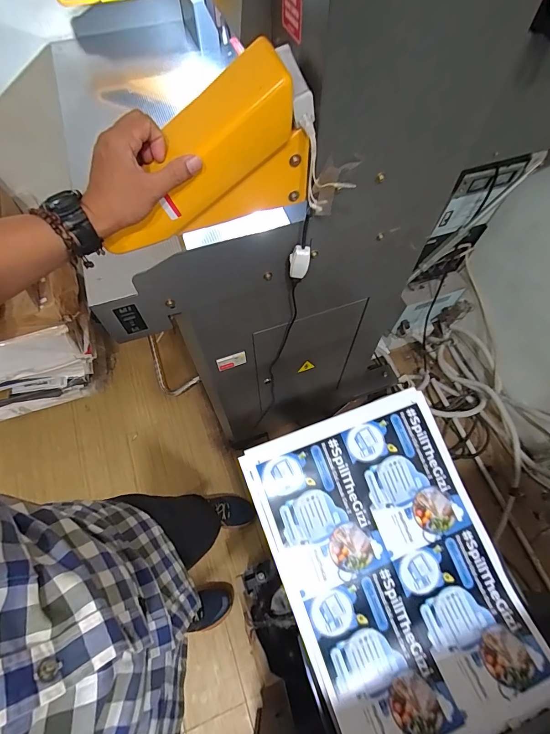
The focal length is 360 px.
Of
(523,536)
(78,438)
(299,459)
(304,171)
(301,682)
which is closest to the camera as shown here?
(304,171)

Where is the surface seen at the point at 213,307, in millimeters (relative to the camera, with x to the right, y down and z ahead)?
(-104, -99, 611)

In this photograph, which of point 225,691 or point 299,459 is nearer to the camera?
point 299,459

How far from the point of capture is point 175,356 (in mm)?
1492

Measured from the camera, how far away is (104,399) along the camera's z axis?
1479mm

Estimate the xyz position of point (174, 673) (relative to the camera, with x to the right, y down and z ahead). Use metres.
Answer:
(-0.124, 0.379, 0.449)

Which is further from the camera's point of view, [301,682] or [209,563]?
[209,563]

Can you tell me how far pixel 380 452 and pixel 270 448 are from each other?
187 millimetres

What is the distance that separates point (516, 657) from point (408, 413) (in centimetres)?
37.5

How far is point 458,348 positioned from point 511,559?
0.828 m

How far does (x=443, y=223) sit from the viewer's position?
1.119 m

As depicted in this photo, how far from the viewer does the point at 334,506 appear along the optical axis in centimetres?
58.6

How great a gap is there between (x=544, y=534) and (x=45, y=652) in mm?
1525

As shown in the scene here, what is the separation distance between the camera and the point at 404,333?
4.885 ft

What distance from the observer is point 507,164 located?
3.239 feet

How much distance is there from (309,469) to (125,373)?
45.37 inches

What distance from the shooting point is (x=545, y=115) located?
682 millimetres

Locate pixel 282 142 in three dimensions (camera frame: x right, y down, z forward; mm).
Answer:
(9, -256, 414)

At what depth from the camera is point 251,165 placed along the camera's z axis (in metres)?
0.426

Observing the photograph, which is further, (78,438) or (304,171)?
(78,438)

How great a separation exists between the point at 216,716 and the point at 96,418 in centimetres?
104.2

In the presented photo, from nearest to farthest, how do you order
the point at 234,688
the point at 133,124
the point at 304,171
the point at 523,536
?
the point at 133,124, the point at 304,171, the point at 234,688, the point at 523,536

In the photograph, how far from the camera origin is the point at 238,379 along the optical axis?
0.878m
